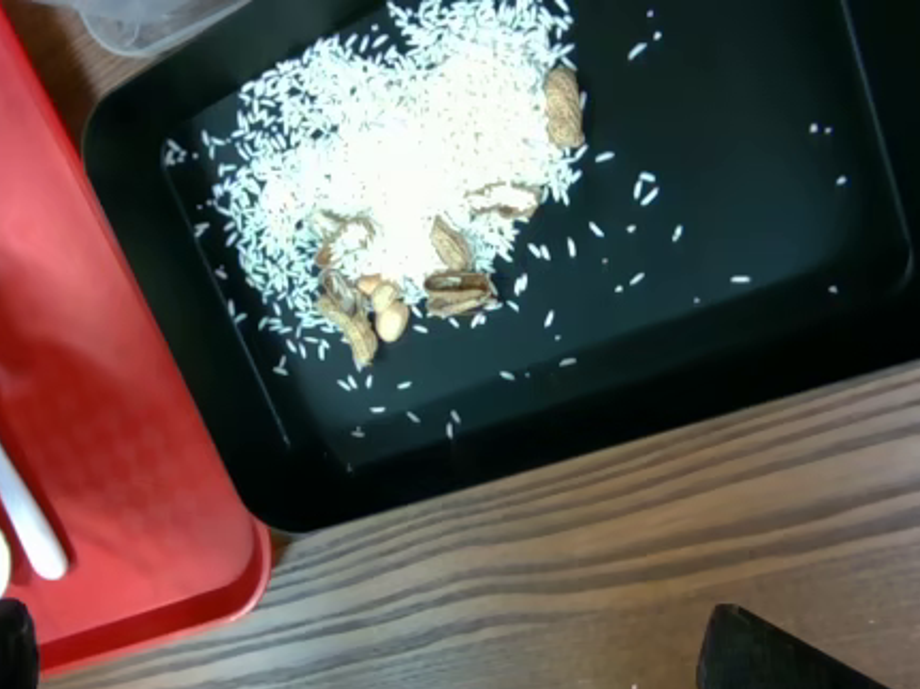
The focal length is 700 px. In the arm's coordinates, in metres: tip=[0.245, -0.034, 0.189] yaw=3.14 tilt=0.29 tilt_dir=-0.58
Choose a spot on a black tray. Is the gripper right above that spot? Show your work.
Black tray: at (878, 257)
Spot straight below the gripper: (487, 341)
Gap right in the image ~ 0.131 m
Gap up in the image ~ 0.038 m
Image right, in the arm's axes = (cos(yaw), sin(yaw)) = (cos(3.14), sin(3.14)) = (-1.000, 0.002)
Image up, in the arm's axes = (-sin(yaw), cos(yaw)) = (-0.002, -1.000)
Move = gap right * image right + gap up * image up = 0.131 * (-1.000, 0.002) + 0.038 * (-0.002, -1.000) = (-0.131, -0.038) m
New position = tip + move = (0.245, -0.034) + (-0.131, -0.038) = (0.114, -0.072) m
Length of the move = sqrt((-0.131)**2 + (-0.038)**2) = 0.136 m
Lined up (within 0.02 m)? 0.136 >= 0.02, so no
